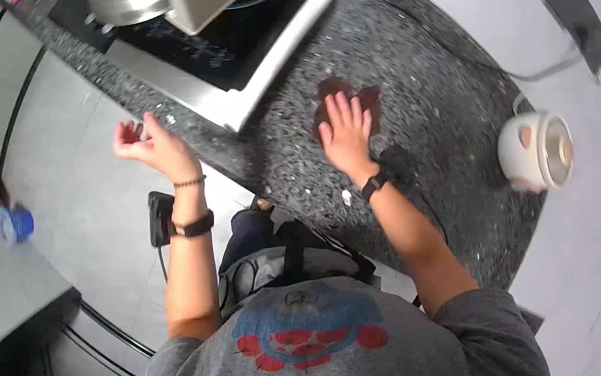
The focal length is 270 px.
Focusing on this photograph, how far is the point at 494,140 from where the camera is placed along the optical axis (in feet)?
1.92

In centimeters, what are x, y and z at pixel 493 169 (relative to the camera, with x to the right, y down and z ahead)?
(53.3, -4.8, 59.2)

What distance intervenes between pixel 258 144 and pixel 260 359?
398 mm

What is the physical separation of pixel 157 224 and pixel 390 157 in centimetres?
38.3

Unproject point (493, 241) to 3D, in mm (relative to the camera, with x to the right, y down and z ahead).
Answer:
(552, 161, 604)

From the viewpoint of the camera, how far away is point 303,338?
202mm

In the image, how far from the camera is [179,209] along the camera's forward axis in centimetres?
30.4

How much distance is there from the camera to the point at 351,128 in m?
0.49

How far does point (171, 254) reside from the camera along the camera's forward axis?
312 millimetres

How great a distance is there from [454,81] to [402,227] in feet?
1.44

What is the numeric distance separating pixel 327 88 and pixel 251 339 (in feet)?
1.54

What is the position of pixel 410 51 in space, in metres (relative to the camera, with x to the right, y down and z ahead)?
(0.261, -0.331, 0.537)

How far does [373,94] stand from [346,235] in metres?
0.31

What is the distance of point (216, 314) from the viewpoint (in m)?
0.31

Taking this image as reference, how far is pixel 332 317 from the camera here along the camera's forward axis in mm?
228

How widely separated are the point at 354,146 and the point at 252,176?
0.20m

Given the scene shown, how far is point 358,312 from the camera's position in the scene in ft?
0.77

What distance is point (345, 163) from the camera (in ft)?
1.55
